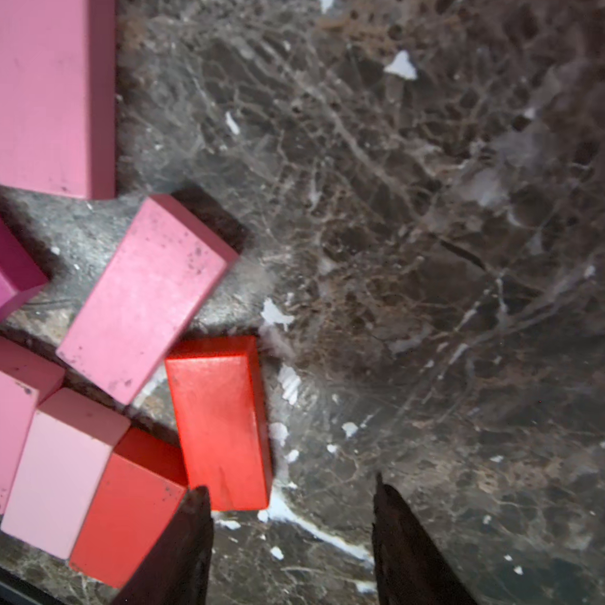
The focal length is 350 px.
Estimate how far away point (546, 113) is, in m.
0.10
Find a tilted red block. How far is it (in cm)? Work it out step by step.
Position in the image: (222, 419)
Endpoints: (208, 337), (235, 510)
Size in pixels = √((235 - 208)² + (510 - 337)²) = 175 px
True size ≈ 6.2 cm
Distance = focal length · true size / size in pixels = 350 · 6.2 / 175 = 12.4 cm
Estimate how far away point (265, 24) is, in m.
0.10
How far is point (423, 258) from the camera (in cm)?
11.3
